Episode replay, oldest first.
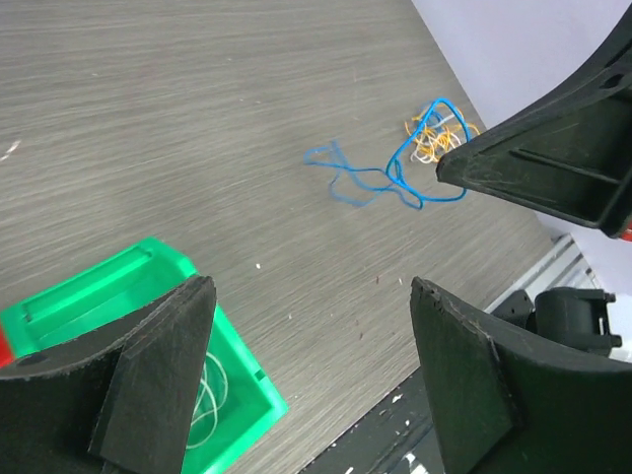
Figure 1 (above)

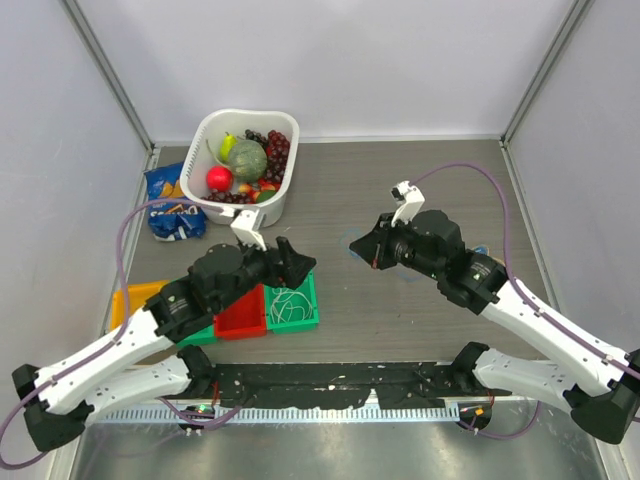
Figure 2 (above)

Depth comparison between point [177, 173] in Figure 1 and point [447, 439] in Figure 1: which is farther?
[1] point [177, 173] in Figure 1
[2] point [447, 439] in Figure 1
1
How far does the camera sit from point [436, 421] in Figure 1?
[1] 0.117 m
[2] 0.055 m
1
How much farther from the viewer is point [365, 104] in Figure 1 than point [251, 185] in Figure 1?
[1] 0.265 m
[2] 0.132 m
2
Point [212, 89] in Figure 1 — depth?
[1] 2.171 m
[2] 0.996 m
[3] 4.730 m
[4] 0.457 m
4
